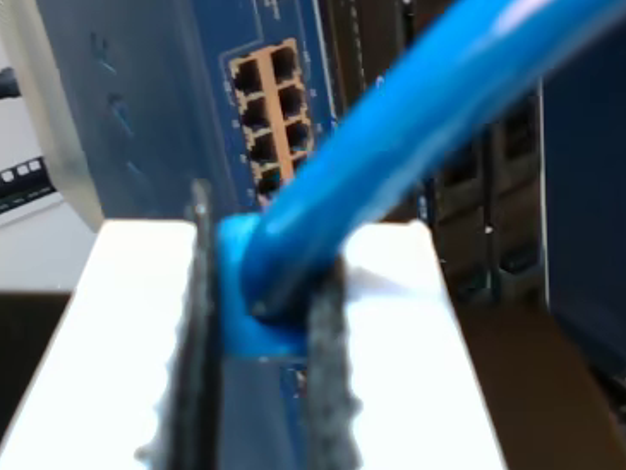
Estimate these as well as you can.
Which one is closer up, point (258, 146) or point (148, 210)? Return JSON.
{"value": "point (258, 146)"}
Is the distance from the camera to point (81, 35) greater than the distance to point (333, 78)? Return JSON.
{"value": true}
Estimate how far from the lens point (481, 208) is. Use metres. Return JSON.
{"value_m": 0.443}
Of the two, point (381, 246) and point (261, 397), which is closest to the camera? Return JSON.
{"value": "point (381, 246)"}
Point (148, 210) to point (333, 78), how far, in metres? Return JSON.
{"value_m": 0.164}
